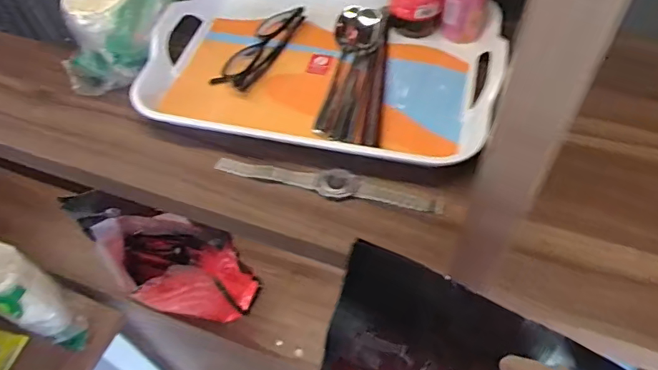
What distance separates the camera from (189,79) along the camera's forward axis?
563 millimetres

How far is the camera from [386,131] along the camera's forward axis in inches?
19.91

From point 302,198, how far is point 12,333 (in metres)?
0.612

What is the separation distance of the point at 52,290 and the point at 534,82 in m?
0.748

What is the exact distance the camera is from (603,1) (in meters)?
0.198

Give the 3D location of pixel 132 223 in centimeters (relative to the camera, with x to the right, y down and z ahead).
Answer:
(-30.3, 6.0, 78.5)

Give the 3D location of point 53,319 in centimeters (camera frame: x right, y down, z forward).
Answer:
(-42.2, 20.6, 77.9)

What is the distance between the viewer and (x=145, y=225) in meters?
0.795

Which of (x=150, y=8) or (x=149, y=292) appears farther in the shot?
(x=149, y=292)

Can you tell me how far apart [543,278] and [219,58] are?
0.406m

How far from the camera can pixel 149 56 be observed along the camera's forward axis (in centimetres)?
53.6

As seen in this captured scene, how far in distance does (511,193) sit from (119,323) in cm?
75.5

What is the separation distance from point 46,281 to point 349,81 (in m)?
0.531

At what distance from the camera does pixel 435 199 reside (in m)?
0.459

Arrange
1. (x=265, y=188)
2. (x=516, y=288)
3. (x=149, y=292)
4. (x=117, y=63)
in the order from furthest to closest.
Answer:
1. (x=149, y=292)
2. (x=117, y=63)
3. (x=265, y=188)
4. (x=516, y=288)

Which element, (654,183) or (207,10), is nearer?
(654,183)

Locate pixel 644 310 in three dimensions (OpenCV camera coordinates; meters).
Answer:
(0.244, 0.097, 0.395)

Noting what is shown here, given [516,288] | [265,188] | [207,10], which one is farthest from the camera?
[207,10]

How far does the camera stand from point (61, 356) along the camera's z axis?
82.5 centimetres

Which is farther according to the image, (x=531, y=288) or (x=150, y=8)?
(x=150, y=8)

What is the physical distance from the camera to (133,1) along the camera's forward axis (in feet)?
1.642

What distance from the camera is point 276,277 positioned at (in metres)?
0.869

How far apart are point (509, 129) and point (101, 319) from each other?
0.775 m
